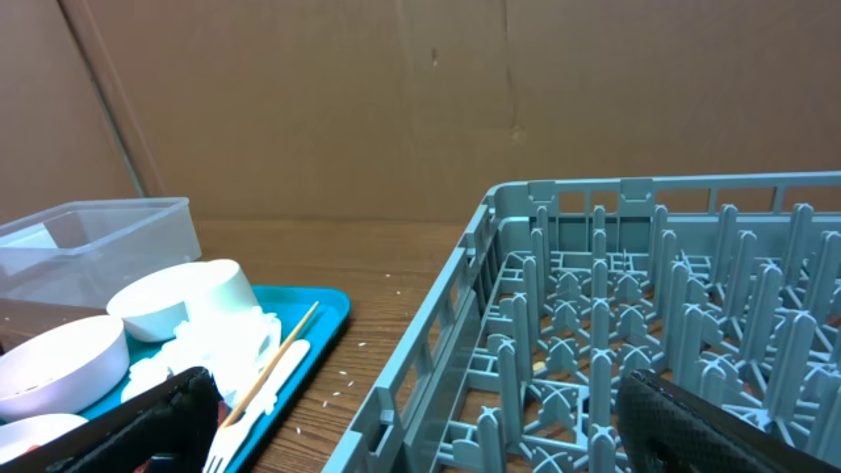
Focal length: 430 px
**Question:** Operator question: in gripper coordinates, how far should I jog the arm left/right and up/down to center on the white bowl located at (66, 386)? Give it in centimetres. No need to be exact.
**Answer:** 30 cm to the left, 20 cm down

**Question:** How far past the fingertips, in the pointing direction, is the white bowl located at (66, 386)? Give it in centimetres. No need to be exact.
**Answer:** 20 cm

